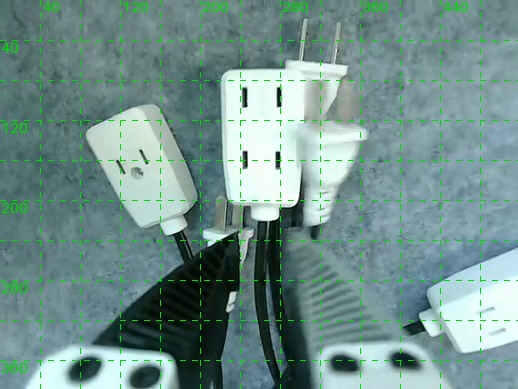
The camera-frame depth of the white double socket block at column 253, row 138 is 13.5 cm.
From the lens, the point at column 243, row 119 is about 13.4 cm away.
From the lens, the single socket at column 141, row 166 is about 15.3 cm away.
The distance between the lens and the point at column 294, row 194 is 14.0 cm.
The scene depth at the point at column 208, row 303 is 10.0 cm.
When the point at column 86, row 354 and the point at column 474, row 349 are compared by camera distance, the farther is the point at column 474, row 349.
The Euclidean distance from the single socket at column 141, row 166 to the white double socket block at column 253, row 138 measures 5.1 cm.
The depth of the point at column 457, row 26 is 14.9 cm.
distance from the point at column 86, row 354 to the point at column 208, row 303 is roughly 3.3 cm
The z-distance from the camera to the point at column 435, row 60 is 15.3 cm.
